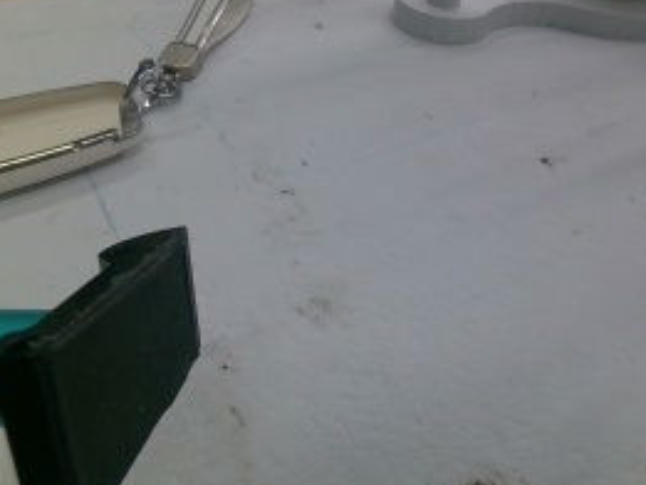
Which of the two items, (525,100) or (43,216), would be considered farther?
(525,100)

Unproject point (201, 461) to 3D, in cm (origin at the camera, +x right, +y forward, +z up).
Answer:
(-2.9, 13.9, -5.4)

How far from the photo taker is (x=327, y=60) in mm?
279

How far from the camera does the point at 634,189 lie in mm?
217

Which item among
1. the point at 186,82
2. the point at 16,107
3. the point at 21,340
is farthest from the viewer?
the point at 186,82

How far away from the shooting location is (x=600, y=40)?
1.033 ft

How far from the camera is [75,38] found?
0.927 ft

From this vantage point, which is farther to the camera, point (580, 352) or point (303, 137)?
point (303, 137)

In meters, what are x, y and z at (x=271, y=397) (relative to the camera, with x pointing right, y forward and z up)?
(-0.014, 0.151, -0.042)

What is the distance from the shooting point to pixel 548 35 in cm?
31.4

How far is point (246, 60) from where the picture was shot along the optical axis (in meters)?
0.275

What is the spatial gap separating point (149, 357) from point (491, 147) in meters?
0.192

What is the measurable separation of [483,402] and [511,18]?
10.13 inches

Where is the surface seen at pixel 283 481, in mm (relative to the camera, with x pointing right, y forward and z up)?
(-9, 135, -59)

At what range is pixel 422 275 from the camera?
0.181 meters

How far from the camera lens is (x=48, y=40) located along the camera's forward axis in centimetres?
27.9

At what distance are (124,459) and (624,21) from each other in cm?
35.9

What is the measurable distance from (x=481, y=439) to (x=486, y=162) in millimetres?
124

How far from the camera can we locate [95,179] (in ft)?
0.686

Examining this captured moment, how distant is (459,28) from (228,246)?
0.642ft

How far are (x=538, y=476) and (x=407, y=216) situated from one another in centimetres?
9.9

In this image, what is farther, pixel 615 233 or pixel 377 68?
pixel 377 68

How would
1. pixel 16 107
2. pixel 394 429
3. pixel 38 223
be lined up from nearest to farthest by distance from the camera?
1. pixel 394 429
2. pixel 38 223
3. pixel 16 107
